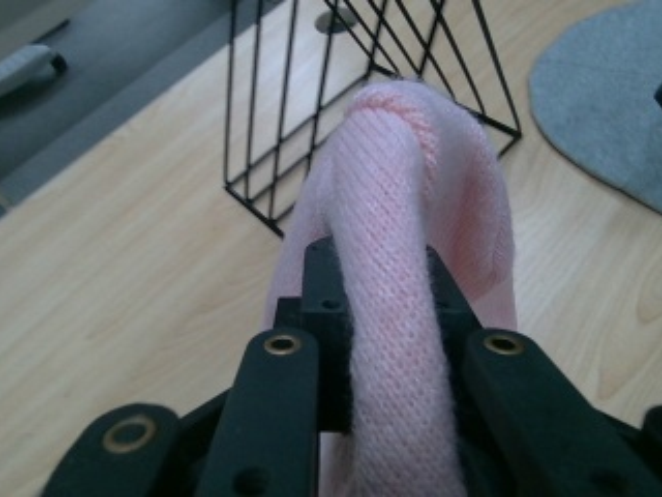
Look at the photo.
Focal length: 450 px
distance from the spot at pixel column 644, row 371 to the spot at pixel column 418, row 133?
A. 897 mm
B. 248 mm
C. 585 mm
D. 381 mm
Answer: B
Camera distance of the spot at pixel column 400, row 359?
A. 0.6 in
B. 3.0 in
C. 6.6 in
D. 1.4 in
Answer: B
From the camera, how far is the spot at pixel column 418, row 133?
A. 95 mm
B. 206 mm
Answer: A
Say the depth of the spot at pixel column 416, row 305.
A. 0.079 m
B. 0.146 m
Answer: A
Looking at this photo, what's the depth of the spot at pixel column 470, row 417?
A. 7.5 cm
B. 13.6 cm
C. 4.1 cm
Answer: A
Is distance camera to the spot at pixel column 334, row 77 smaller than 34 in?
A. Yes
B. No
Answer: A
